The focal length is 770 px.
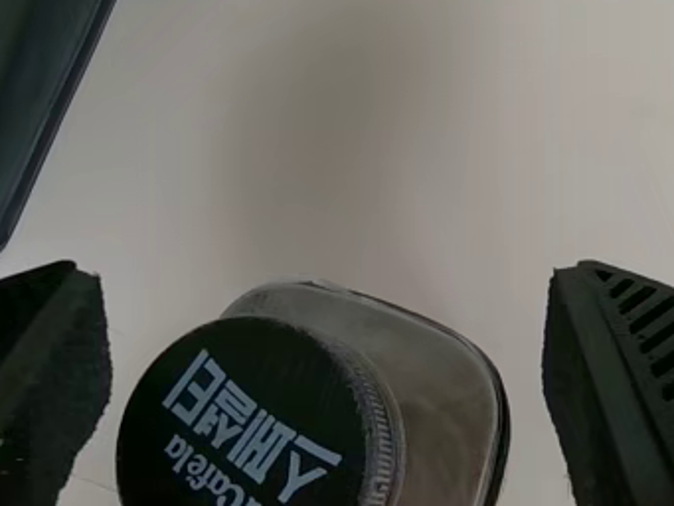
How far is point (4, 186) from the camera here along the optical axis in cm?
31.3

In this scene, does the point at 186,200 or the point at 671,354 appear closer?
the point at 671,354

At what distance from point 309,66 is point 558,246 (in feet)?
0.40

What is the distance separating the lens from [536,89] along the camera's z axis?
285mm

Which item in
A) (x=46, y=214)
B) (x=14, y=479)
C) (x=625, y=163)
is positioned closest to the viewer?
(x=14, y=479)

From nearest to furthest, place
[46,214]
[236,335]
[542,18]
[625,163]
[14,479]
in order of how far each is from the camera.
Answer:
1. [14,479]
2. [236,335]
3. [625,163]
4. [542,18]
5. [46,214]

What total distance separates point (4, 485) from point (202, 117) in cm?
23.9

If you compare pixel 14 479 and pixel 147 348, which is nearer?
pixel 14 479

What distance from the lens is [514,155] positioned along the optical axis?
280 mm

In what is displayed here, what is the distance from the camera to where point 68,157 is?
322 millimetres

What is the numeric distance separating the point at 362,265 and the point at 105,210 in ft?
0.35

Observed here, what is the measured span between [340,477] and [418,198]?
19.0cm

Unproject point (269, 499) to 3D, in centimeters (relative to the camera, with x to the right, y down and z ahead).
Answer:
(-0.9, 3.3, 10.4)

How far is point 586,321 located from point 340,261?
18.4 centimetres

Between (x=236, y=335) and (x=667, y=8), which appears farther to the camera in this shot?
(x=667, y=8)

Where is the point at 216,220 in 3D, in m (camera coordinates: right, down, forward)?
(-0.046, -0.013, 0.300)

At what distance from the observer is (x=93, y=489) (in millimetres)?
284

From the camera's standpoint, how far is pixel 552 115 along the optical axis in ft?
0.92

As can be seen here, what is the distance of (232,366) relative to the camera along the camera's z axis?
111 mm

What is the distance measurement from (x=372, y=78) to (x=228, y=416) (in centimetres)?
21.5

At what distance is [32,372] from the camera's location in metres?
0.10

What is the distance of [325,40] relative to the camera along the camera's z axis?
30.9 cm

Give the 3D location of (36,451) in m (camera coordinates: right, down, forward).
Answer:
(-0.037, 0.024, 0.097)
